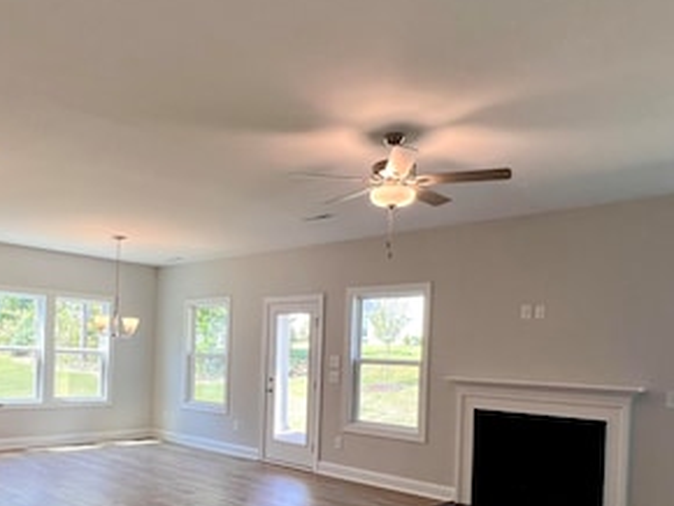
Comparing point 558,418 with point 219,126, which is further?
point 558,418

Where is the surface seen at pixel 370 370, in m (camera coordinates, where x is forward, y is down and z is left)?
(6.84, 1.31, -0.32)

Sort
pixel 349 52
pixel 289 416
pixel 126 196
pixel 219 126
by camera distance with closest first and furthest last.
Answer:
pixel 349 52 < pixel 219 126 < pixel 126 196 < pixel 289 416

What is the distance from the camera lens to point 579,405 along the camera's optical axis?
5.37m

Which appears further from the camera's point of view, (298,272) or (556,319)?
(298,272)

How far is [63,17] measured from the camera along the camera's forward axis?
249 centimetres

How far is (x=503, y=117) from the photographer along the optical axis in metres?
3.65

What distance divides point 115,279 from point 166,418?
2.16 meters

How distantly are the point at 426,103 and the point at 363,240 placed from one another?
373 cm

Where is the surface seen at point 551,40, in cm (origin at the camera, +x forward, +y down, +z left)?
(286, -80, -81)

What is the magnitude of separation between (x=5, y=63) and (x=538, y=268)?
14.9 feet

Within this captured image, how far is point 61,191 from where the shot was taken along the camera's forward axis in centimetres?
500

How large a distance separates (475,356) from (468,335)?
0.21 m

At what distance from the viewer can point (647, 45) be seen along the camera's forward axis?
9.64ft

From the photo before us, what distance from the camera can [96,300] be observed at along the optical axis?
8.37 m

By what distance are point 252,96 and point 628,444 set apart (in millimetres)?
3961

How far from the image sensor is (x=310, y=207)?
5596 mm

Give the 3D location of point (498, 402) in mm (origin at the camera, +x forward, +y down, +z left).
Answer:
(5765, 1378, -1389)

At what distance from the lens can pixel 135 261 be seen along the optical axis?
8.71 metres

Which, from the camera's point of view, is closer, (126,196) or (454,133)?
(454,133)

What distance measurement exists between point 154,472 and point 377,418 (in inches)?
97.4

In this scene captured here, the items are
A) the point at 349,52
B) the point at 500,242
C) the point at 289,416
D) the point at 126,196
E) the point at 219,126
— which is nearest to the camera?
the point at 349,52

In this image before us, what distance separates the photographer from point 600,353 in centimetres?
543
